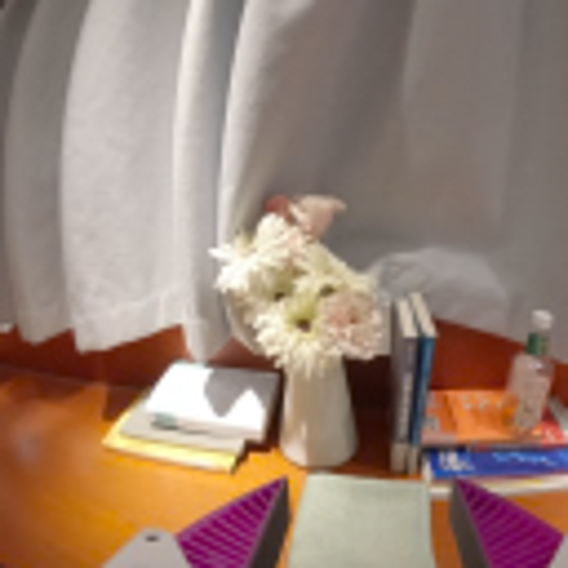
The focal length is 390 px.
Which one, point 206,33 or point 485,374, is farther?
point 485,374

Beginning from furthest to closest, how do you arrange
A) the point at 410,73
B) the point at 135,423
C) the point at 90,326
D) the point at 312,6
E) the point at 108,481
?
the point at 135,423, the point at 90,326, the point at 108,481, the point at 410,73, the point at 312,6

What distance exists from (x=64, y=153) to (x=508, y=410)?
837mm

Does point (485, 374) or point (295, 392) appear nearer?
point (295, 392)

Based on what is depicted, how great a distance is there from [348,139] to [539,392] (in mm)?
489

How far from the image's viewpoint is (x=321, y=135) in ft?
1.89

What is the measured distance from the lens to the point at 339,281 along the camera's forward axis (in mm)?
466

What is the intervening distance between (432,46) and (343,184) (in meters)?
0.27

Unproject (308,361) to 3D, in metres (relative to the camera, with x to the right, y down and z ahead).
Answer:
(0.027, 0.088, 0.440)

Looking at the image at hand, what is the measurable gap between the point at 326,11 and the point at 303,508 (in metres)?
0.69

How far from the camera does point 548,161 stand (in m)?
0.48

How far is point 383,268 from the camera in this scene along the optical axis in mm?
614

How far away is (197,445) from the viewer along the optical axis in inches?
23.67

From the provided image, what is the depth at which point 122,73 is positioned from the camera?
0.54 meters

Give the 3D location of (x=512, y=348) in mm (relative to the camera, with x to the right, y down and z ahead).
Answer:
(409, 110, 607)

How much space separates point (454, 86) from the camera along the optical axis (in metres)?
0.50

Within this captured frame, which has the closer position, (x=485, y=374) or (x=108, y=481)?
(x=108, y=481)

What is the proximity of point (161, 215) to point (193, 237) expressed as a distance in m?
0.19

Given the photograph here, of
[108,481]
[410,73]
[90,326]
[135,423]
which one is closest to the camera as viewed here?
[410,73]

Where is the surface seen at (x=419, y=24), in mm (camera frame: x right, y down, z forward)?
(180, -416, 478)

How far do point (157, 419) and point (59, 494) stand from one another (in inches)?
9.69

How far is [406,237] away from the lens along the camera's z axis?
0.61 m

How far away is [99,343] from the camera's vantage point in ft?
2.07
